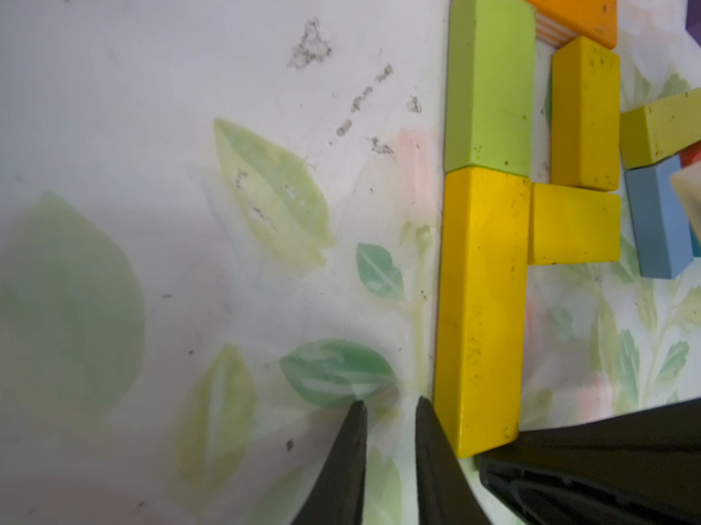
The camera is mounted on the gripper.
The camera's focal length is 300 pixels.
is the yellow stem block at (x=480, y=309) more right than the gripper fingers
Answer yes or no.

yes

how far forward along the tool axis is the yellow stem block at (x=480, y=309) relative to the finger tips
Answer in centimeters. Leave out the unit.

1.9

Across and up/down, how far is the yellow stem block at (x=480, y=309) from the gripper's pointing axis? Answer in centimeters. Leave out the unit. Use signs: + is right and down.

2.9, -2.5

